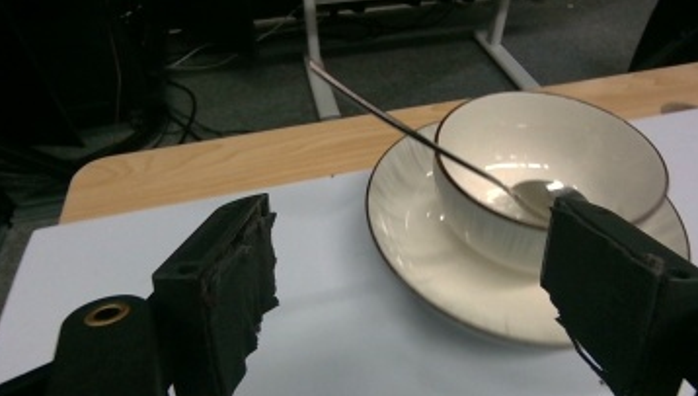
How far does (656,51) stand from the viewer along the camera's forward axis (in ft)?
4.376

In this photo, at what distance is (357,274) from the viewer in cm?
25.1

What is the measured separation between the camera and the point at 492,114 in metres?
0.252

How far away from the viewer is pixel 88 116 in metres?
1.297

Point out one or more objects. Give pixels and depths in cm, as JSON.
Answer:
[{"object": "bowl", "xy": [552, 160], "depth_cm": 25.1}, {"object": "saucer", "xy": [426, 270], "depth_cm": 23.6}]

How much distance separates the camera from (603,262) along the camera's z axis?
0.078 meters

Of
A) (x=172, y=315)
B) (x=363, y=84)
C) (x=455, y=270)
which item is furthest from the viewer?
(x=363, y=84)

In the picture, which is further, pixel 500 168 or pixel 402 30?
pixel 402 30

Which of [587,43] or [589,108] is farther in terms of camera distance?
[587,43]

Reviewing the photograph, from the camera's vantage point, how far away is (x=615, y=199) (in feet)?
0.714

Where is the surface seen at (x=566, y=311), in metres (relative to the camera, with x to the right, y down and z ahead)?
(0.048, 0.025, 0.090)

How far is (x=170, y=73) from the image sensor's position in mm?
1707

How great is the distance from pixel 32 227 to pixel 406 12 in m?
1.730

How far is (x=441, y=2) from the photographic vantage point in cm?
211.0

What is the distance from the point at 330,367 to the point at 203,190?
18.6 cm

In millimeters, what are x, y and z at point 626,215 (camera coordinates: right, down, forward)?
(137, 9, 201)

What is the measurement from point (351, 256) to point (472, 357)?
0.091 m

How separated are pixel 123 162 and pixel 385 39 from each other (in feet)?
5.449
